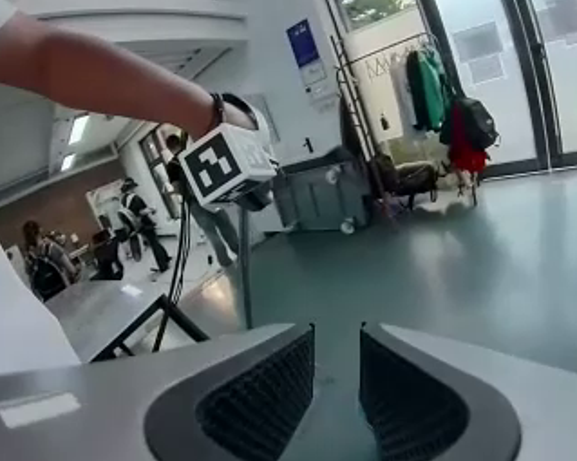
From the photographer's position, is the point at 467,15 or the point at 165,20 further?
the point at 165,20

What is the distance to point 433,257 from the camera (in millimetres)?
1692

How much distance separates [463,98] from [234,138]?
7.675 ft

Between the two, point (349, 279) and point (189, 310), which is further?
point (189, 310)

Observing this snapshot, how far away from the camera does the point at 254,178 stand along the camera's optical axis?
1.026 feet

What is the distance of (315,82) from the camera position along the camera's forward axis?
105.48 inches

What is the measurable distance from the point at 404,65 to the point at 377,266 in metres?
1.643

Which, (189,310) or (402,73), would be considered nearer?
(402,73)

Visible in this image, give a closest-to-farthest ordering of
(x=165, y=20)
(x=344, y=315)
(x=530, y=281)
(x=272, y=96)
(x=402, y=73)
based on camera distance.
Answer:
(x=530, y=281), (x=344, y=315), (x=402, y=73), (x=165, y=20), (x=272, y=96)

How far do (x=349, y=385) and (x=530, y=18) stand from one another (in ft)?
9.914

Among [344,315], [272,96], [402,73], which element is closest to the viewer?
[344,315]

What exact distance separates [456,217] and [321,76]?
1.973 m

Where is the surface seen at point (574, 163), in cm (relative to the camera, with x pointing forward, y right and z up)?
(165.3, 260.3, 53.9)

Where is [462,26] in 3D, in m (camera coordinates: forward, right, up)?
(1.750, 1.529, 1.844)

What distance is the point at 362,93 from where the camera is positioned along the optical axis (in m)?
2.415

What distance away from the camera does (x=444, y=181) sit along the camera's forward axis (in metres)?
2.180

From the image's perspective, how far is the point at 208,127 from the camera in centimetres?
33.5

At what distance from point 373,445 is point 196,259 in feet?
12.869

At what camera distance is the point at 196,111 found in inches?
12.49

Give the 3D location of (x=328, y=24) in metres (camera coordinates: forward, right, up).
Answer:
(2.363, 0.350, 2.140)

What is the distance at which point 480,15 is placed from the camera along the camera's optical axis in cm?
159.6

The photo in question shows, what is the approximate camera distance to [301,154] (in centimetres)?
330.8

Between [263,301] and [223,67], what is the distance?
3177mm
